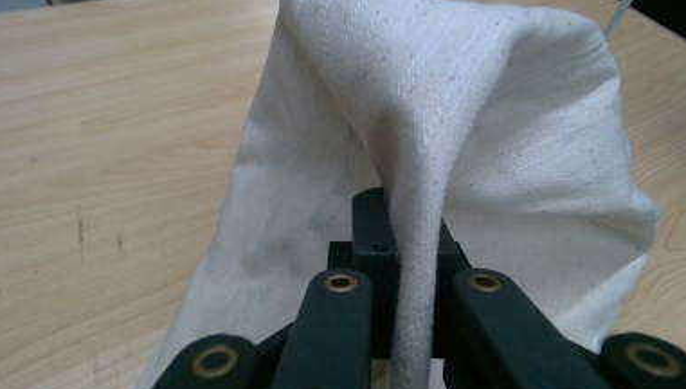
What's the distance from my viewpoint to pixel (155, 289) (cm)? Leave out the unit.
22.8

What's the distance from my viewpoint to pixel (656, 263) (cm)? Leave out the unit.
26.7

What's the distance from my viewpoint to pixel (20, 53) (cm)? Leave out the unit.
34.2

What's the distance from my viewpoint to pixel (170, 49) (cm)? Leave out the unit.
36.3

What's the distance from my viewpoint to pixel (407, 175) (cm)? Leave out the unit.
9.0

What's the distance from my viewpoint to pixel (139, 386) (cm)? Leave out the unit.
19.4

